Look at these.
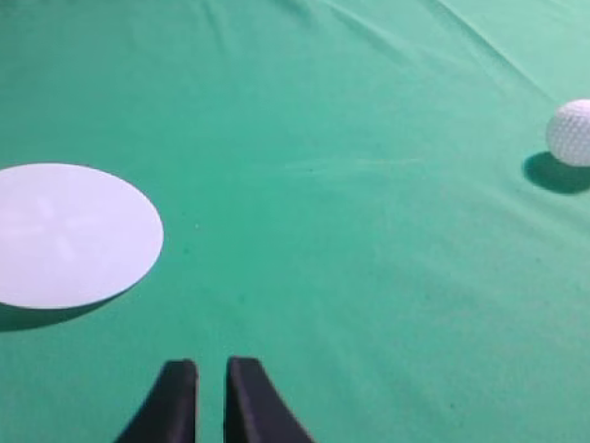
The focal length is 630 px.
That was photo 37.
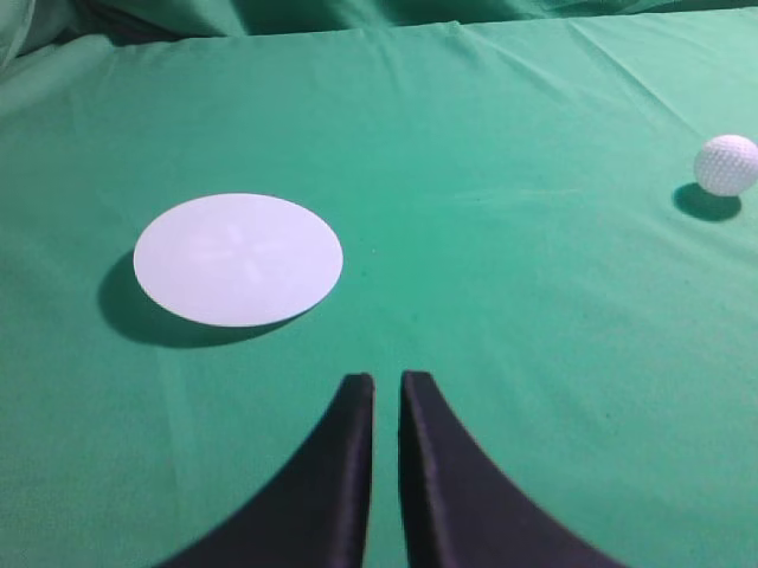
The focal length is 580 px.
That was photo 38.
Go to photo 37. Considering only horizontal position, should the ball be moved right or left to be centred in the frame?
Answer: left
